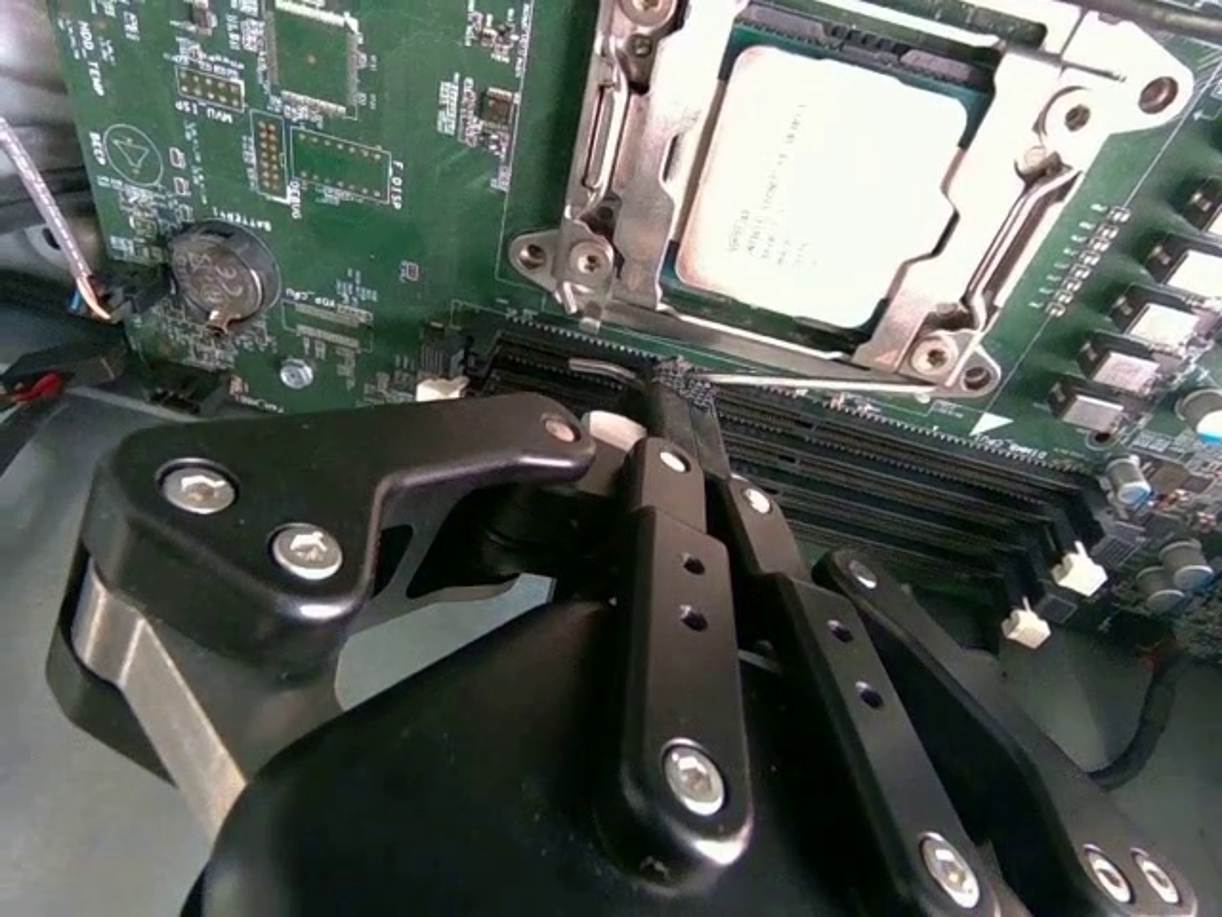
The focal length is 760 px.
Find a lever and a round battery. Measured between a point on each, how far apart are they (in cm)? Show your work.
Lever: pixel (812, 384), depth ~ 15.9 cm
Round battery: pixel (216, 274), depth ~ 16.1 cm
Difference in the image plane ~ 12.9 cm
Depth difference = 16.1 - 15.9 = 0.2 cm
Total distance = sqrt(difference in the image plane**2 + depth difference**2) = sqrt(12.9**2 + 0.2**2) = 12.9 cm
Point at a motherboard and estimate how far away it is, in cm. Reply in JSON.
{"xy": [384, 251], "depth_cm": 15.8}
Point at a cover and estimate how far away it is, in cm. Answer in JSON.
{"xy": [659, 119], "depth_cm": 12.6}
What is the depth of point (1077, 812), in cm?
8.2
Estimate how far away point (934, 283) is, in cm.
13.6
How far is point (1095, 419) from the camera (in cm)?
15.0
